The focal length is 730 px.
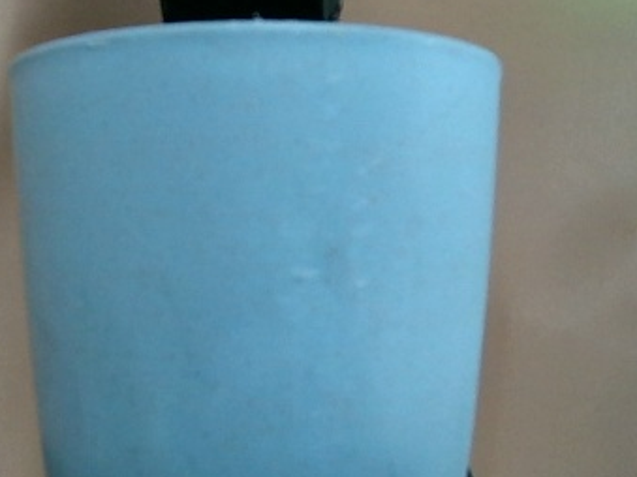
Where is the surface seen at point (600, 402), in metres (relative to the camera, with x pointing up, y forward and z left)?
(-0.117, 0.540, -0.200)

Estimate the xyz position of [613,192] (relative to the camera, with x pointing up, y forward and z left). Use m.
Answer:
(0.035, 0.568, -0.221)

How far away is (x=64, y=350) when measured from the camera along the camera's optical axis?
104 millimetres

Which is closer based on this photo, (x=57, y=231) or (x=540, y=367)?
(x=57, y=231)

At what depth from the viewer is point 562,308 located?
0.533 m

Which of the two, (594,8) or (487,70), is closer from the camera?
(487,70)

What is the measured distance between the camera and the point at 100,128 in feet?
0.300

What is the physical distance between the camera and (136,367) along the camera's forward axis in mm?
97

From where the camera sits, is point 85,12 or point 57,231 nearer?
point 57,231

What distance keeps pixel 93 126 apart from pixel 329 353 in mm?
43

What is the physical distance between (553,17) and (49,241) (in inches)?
20.93

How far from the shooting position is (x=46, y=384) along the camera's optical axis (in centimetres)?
11.1

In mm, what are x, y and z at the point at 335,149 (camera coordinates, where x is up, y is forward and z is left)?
(11, 92, -2)

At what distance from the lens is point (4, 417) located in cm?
35.6

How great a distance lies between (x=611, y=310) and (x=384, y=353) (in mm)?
498

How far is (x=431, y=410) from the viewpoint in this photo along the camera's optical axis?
11.0 cm

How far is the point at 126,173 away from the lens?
0.300 ft

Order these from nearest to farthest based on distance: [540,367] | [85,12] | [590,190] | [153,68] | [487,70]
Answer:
1. [153,68]
2. [487,70]
3. [85,12]
4. [540,367]
5. [590,190]

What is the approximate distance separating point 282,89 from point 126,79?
0.064 feet

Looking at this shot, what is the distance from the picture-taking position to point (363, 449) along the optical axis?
0.103 meters

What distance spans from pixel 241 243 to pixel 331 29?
29 millimetres

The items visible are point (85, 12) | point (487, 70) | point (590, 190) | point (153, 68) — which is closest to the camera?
point (153, 68)

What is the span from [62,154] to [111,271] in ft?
0.056
